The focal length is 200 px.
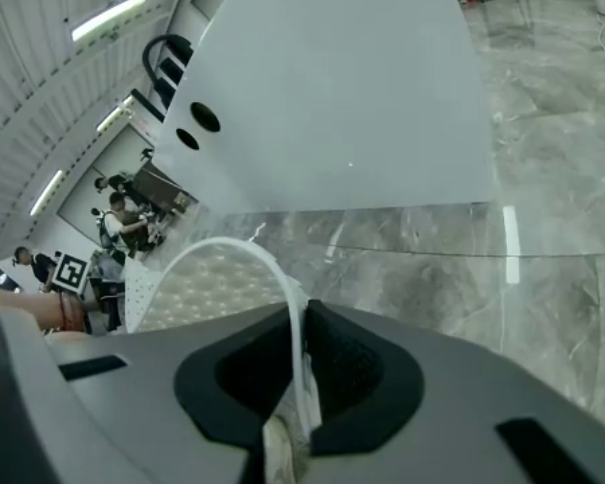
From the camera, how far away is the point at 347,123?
32.5cm

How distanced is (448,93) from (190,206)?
260.6 cm

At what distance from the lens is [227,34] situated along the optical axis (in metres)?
0.229

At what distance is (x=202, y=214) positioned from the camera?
1.676 m

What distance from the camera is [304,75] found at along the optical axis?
268 mm

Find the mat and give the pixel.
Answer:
(210,280)

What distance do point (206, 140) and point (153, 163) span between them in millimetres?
766

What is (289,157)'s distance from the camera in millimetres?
491

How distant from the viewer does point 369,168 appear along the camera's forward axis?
41.2cm

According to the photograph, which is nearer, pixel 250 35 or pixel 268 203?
pixel 250 35

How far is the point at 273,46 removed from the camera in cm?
23.3

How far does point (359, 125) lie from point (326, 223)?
0.352 metres

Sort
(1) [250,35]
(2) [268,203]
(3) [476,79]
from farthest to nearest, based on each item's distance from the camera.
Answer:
(2) [268,203]
(1) [250,35]
(3) [476,79]

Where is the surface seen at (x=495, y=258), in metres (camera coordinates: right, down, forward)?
(0.355, 0.047, 0.295)

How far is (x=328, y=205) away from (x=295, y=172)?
15.5cm

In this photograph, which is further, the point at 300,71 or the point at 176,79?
the point at 176,79

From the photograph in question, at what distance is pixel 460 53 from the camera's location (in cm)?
14.3

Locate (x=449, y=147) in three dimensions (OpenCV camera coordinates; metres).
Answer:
(0.255, -0.154, 0.276)
